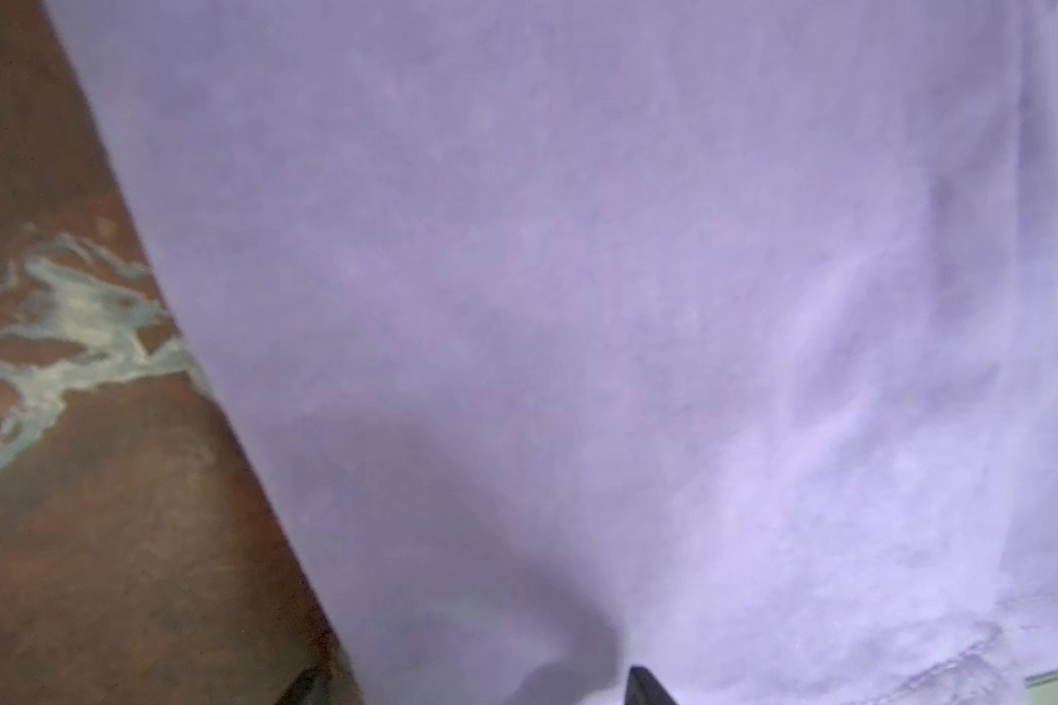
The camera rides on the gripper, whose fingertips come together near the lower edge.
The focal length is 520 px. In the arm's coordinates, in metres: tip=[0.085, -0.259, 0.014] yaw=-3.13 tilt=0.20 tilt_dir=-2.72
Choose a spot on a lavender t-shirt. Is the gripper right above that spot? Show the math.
Lavender t-shirt: pixel (616, 266)
Where the gripper would land: (467, 694)
Error right in the picture: about 0.023 m
Error up in the picture: about 0.072 m
Picture right, in the arm's axes = (cos(yaw), sin(yaw)) = (cos(-3.13), sin(-3.13)) = (-1.000, -0.012)
Picture up, in the arm's axes = (-sin(yaw), cos(yaw)) = (0.012, -1.000)
Move = error right * picture right + error up * picture up = 0.023 * (-1.000, -0.012) + 0.072 * (0.012, -1.000) = (-0.022, -0.072) m
New position = tip + move = (0.085, -0.259) + (-0.022, -0.072) = (0.063, -0.331) m
Length of the move = sqrt((-0.022)^2 + (-0.072)^2) = 0.075 m
Lined up (within 0.02 m)? 0.075 >= 0.02, so no
